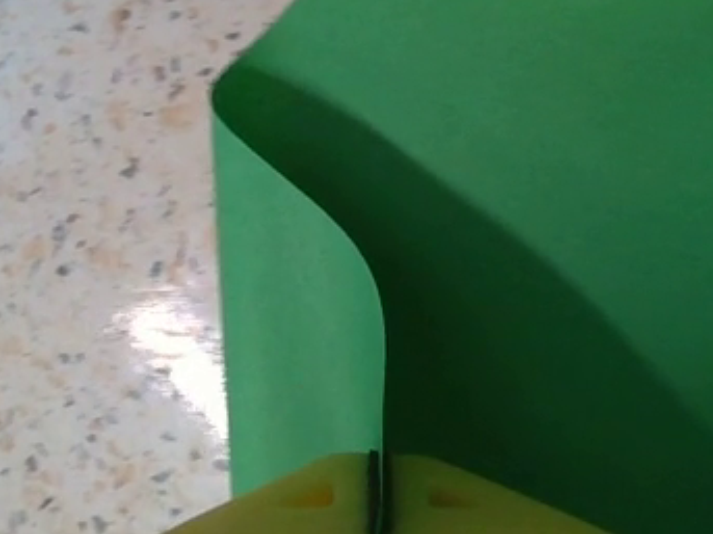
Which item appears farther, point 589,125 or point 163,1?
point 163,1

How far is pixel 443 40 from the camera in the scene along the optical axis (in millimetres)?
108

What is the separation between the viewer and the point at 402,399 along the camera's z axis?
110 mm

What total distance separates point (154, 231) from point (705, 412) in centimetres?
8.3

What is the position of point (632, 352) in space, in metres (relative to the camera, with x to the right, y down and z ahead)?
(0.033, 0.010, 0.097)

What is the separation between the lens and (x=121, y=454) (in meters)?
0.132

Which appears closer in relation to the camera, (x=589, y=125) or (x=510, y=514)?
(x=510, y=514)

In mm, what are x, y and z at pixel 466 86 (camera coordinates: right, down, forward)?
(15, -24, 106)

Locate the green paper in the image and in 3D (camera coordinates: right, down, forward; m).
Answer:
[599, 254], at (0.030, -0.002, 0.099)

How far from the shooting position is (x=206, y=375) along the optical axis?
12.5 cm

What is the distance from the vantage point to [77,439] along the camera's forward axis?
13.5 cm

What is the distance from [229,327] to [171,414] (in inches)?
0.70

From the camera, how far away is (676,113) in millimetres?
95

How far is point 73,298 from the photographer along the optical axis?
0.446 ft

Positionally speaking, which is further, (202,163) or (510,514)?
(202,163)

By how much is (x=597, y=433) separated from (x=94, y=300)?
81 mm

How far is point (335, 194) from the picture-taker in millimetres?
114

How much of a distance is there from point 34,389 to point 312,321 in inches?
2.24
